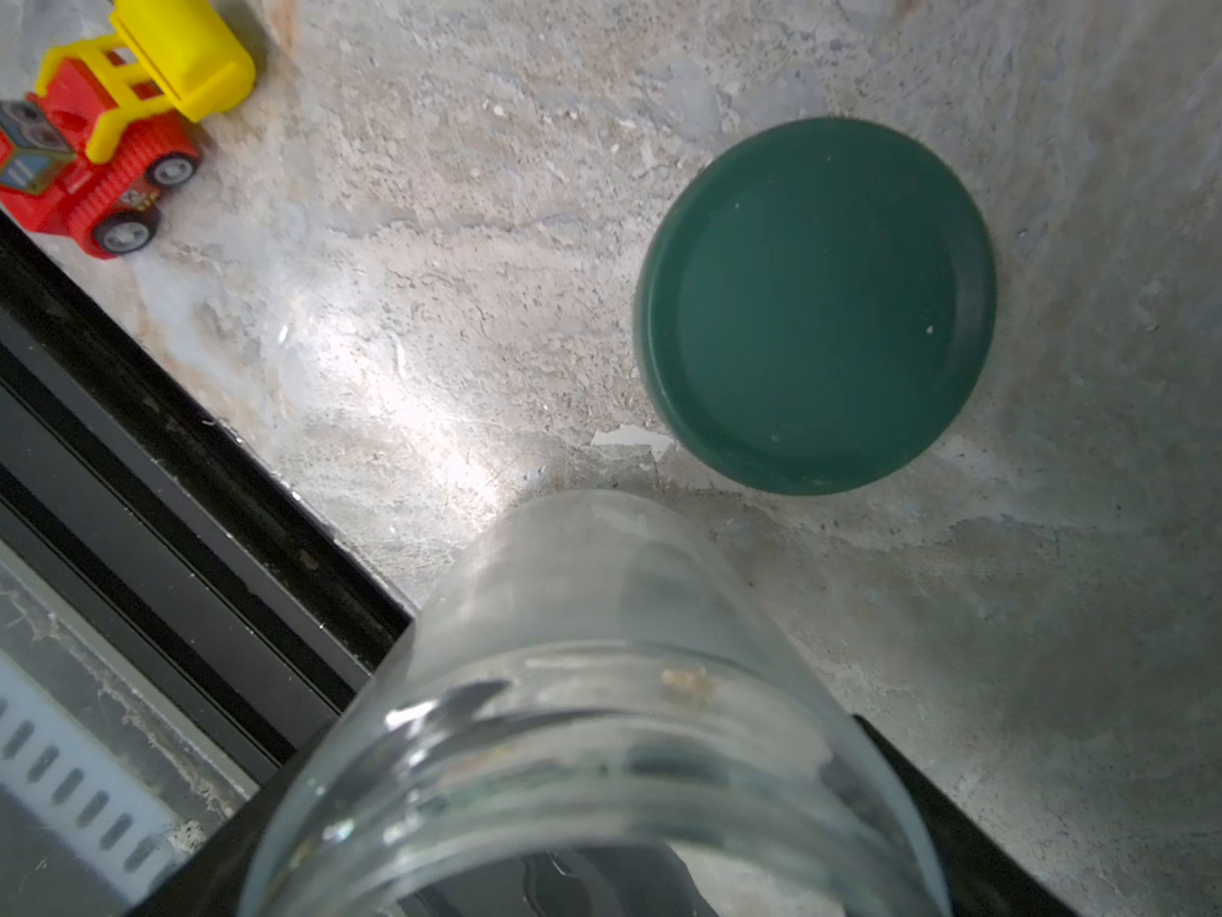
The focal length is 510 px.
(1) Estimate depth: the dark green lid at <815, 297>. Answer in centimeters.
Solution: about 12.6 centimeters
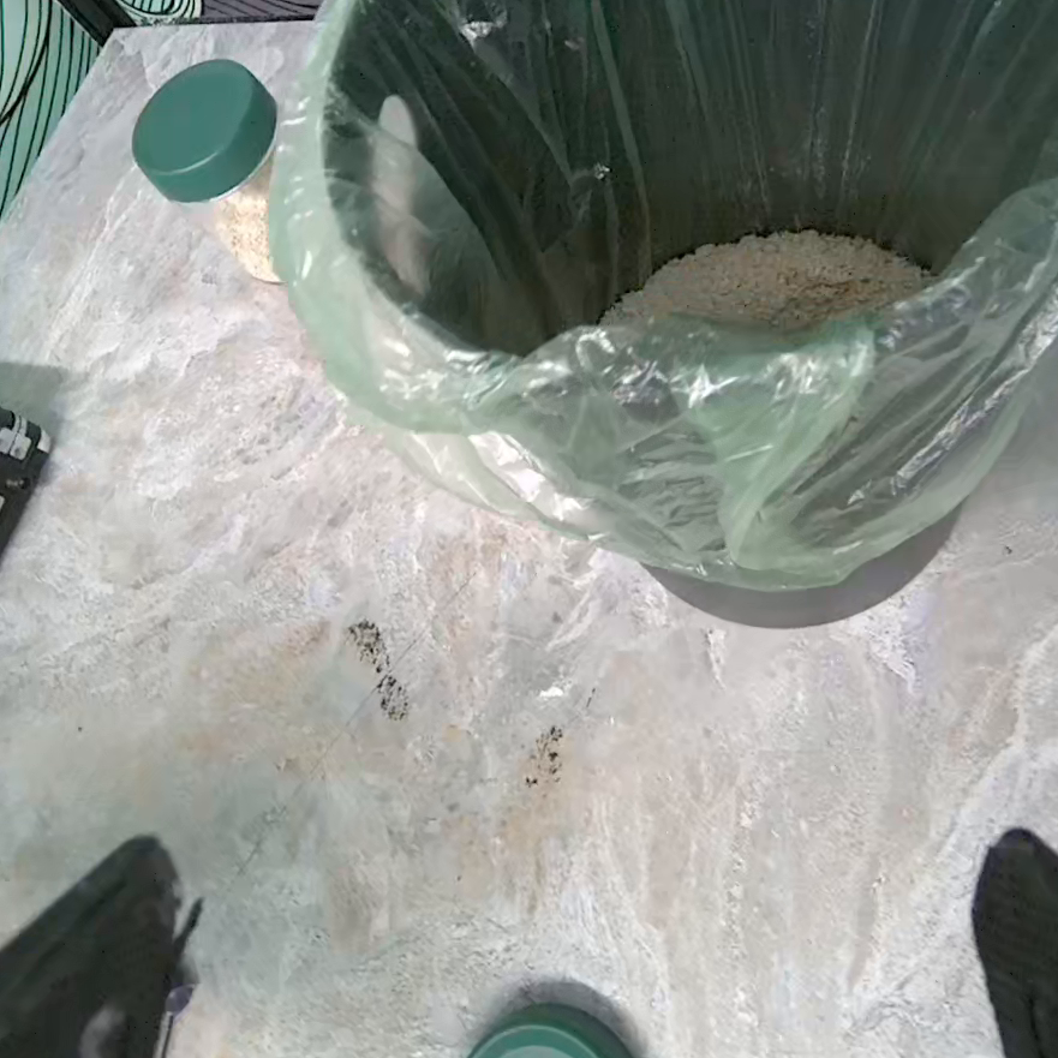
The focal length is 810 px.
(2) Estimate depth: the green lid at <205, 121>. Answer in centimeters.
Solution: about 45.6 centimeters
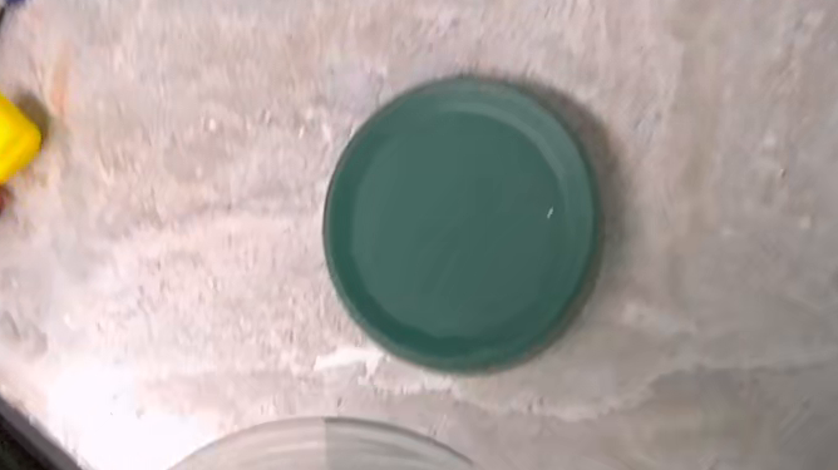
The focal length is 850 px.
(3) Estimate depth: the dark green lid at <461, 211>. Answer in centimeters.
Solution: about 25.2 centimeters
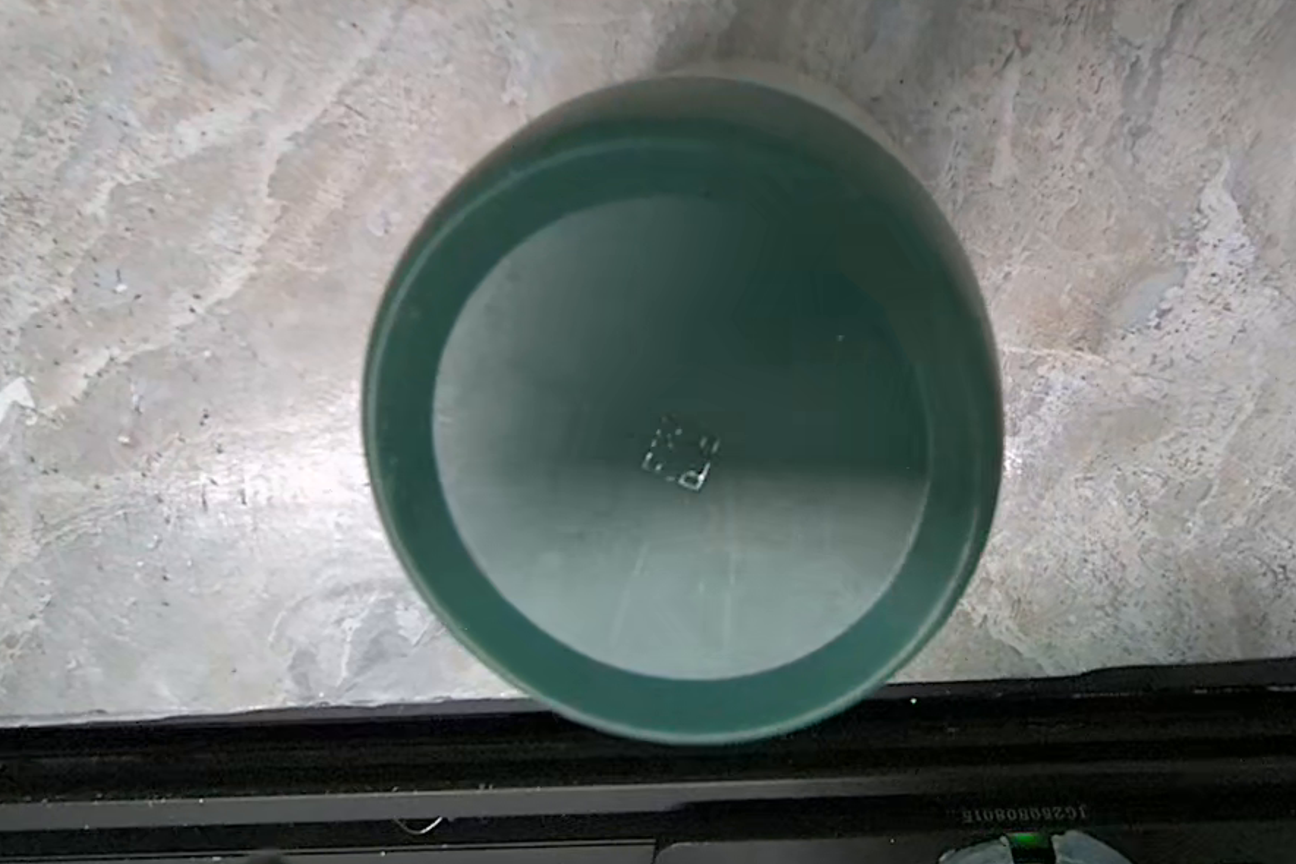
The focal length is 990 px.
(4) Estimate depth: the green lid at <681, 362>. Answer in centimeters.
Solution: about 11.7 centimeters
